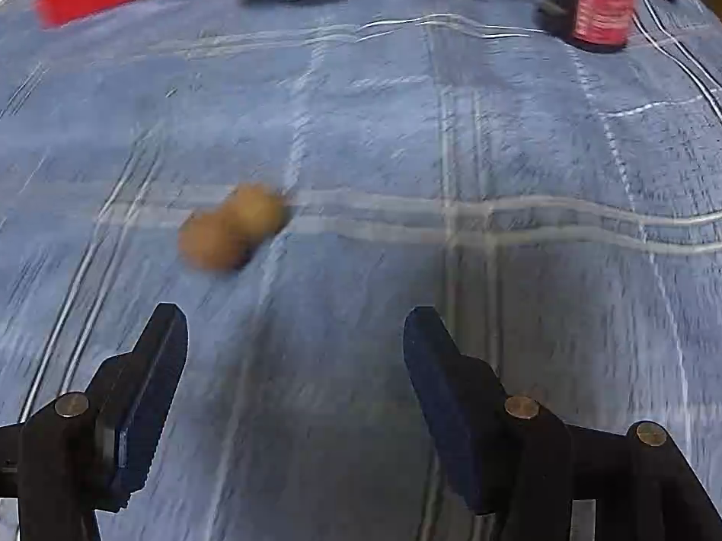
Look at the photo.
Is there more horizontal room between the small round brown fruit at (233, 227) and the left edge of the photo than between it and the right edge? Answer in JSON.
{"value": "no"}
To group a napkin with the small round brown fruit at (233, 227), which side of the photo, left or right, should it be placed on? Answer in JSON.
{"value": "left"}
